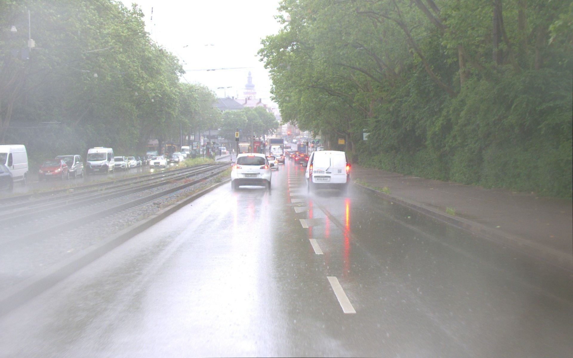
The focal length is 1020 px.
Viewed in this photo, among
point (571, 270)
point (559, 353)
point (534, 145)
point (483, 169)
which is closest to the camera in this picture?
point (559, 353)

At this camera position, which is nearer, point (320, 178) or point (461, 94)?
point (320, 178)

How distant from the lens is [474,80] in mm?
47818

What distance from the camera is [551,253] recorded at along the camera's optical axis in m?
15.3

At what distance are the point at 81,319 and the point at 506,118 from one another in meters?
30.8

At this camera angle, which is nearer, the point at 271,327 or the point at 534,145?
the point at 271,327

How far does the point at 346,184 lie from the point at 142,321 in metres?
32.3

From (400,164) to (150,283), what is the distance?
67.3 metres

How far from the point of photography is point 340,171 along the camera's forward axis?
1621 inches

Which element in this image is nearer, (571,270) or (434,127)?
(571,270)

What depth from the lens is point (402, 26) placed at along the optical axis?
57069 mm

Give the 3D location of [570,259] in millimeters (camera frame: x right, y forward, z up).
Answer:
(3990, 14279, -1165)

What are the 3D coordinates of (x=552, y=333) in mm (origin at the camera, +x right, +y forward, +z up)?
(2298, 8772, -1351)

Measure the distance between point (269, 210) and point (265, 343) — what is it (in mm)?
37059

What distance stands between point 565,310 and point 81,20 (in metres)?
69.0

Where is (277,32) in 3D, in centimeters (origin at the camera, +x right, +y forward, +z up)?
(-58, 7854, 1092)

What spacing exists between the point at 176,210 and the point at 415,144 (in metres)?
42.3

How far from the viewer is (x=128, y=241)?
17.3m

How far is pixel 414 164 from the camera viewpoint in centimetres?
6899

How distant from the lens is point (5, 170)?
44629 millimetres

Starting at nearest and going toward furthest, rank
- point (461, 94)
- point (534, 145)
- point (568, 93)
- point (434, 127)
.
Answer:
point (568, 93), point (534, 145), point (461, 94), point (434, 127)

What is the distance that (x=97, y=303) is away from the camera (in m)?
10.5

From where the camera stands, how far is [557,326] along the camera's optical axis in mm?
9181
